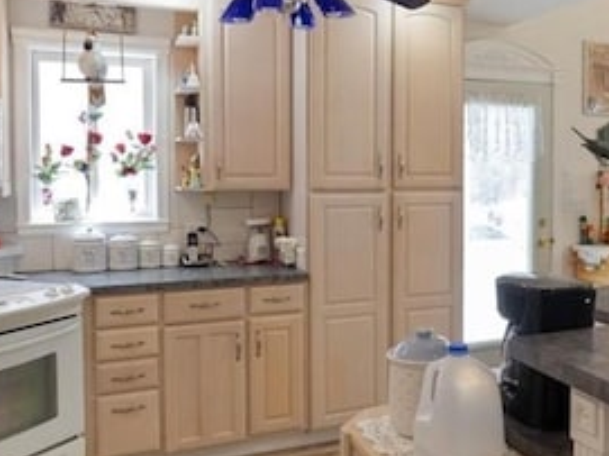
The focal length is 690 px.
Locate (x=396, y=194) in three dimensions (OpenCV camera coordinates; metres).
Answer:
(0.52, -0.19, 3.79)

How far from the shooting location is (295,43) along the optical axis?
3.75m

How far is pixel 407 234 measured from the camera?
3.83 metres

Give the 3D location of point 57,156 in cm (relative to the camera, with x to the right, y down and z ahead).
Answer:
(-124, -39, 401)

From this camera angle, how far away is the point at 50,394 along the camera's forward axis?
3.34 m

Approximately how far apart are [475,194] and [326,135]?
1354mm

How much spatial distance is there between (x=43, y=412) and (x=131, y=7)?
6.82ft

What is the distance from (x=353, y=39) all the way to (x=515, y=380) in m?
2.55

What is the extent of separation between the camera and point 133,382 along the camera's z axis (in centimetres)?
356

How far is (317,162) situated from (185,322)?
1.01 meters

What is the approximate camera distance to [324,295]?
372cm

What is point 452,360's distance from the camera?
138 cm

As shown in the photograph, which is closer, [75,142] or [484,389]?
[484,389]

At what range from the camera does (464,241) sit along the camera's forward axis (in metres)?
4.17

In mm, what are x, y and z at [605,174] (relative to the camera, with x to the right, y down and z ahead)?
(2139, -379, 4568)

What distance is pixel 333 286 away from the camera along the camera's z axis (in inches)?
147

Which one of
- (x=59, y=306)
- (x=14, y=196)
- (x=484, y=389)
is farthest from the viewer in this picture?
(x=14, y=196)

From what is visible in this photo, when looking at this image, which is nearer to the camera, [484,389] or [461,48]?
[484,389]

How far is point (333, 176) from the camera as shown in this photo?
3.70 metres

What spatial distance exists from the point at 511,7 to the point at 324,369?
2.37 meters

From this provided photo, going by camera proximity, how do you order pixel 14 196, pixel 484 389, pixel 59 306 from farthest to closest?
pixel 14 196, pixel 59 306, pixel 484 389

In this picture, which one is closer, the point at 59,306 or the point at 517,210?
the point at 59,306

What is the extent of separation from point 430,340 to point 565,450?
1.30ft
